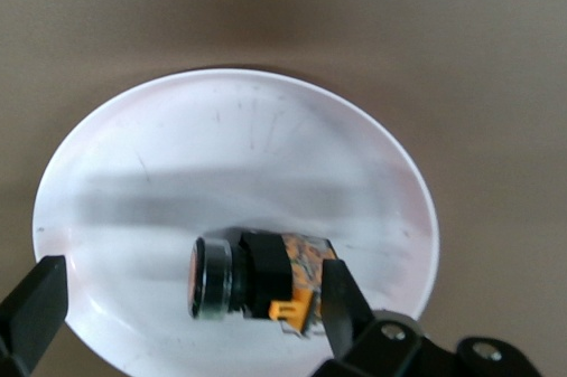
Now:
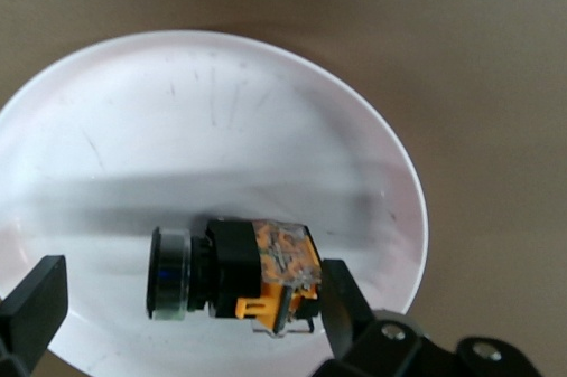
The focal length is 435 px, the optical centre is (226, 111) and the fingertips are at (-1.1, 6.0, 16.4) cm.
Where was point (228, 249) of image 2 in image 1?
[263, 259]
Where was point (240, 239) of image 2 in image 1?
[272, 250]
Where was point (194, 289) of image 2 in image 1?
[234, 293]
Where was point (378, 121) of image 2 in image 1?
[395, 145]
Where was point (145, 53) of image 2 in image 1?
[195, 85]
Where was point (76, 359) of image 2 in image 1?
[113, 358]
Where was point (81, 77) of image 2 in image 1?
[137, 104]
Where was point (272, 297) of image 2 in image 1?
[302, 301]
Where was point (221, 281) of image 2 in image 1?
[258, 286]
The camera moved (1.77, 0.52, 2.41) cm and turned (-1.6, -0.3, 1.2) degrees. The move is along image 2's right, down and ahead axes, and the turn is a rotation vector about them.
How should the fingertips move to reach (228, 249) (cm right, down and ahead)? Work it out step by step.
Same point in image 1: (263, 259)
Lens distortion: small
Without the rotation = (263, 259) rotated by (1.6, 0.3, -1.2) degrees = (268, 245)
Shift in x = 268 - 228 = 40 px
Pixels from centre = 268 - 226 = 42 px
Depth = (focal length * move right - pixels from centre * move ahead) / shift = (435 * 1.77 - 42 * 2.41) / 40 = (769.95 - 101.22) / 40 = 668.73 / 40 = 16.7 cm
Right of the camera = (x - centre x) * depth / focal length = (228 - 226) * 16.7 / 435 = 0.1 cm
Down from the camera = (y - centre y) * depth / focal length = (249 - 111) * 16.7 / 435 = 5.3 cm
Offset = (right, down, depth) - fingertips = (0.1, 5.3, 16.7) - (-1.1, 6.0, 16.4) = (1.2, -0.7, 0.3) cm
Would closing now pinch that exact spot? yes
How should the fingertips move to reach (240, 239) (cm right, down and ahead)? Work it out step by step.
Same point in image 1: (272, 250)
Lens distortion: small
Without the rotation = (272, 250) rotated by (1.6, 0.3, -1.2) degrees = (277, 236)
Shift in x = 277 - 240 = 37 px
Pixels from centre = 277 - 226 = 51 px
Depth = (focal length * move right - pixels from centre * move ahead) / shift = (435 * 1.77 - 51 * 2.41) / 37 = (769.95 - 122.91) / 37 = 647.04 / 37 = 17.5 cm
Right of the camera = (x - centre x) * depth / focal length = (240 - 226) * 17.5 / 435 = 0.6 cm
Down from the camera = (y - centre y) * depth / focal length = (239 - 111) * 17.5 / 435 = 5.1 cm
Offset = (right, down, depth) - fingertips = (0.6, 5.1, 17.5) - (-1.1, 6.0, 16.4) = (1.7, -0.9, 1.1) cm
Would closing now pinch that exact spot? maybe
